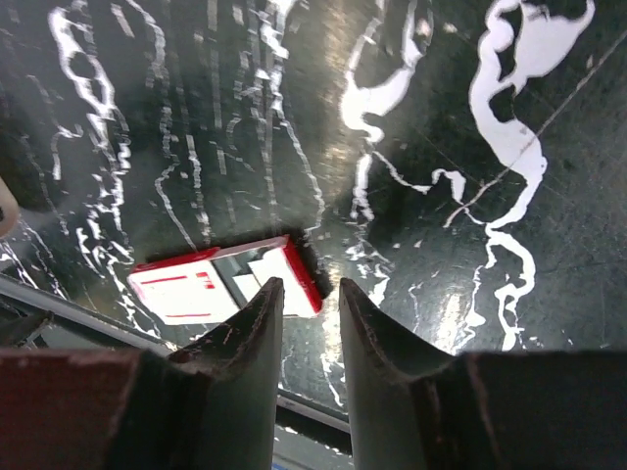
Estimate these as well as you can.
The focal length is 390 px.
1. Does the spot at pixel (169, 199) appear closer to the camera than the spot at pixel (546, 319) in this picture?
no
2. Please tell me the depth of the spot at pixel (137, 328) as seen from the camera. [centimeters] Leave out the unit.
27.7
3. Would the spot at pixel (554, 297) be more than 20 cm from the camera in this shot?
no
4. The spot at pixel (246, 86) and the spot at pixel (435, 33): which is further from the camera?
spot at pixel (246, 86)
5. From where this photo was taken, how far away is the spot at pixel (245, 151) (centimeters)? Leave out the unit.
15.3
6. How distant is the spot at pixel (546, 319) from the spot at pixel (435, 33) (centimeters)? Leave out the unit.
10.5
